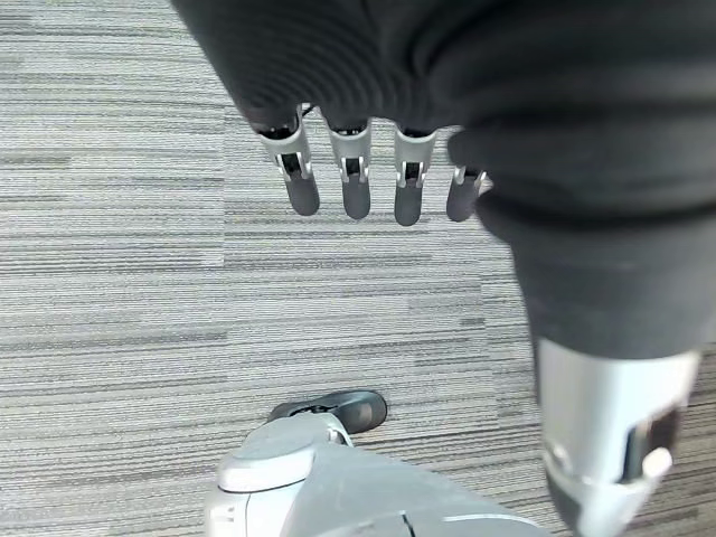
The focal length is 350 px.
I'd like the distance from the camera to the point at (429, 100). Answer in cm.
about 7.4 centimetres
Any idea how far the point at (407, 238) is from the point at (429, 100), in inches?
about 21.4 inches
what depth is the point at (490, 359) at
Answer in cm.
about 58.5 centimetres
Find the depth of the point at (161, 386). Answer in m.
about 0.518 metres
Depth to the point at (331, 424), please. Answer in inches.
about 11.3 inches
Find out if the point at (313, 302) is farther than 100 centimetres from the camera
no
